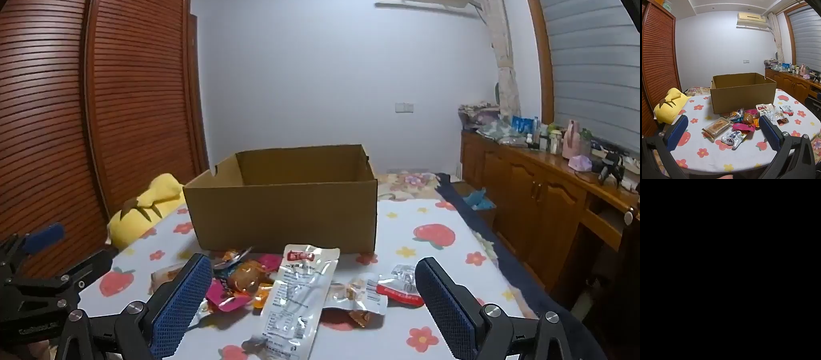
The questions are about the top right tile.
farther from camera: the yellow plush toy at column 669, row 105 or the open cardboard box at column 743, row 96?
yellow plush toy
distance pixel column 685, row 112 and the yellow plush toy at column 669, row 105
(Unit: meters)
0.286
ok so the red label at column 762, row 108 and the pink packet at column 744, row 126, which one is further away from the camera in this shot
red label
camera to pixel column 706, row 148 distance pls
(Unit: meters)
0.203
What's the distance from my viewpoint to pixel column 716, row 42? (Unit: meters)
1.899
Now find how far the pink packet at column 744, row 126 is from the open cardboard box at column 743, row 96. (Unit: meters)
0.133
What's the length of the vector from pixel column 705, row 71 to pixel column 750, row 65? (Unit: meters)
1.214
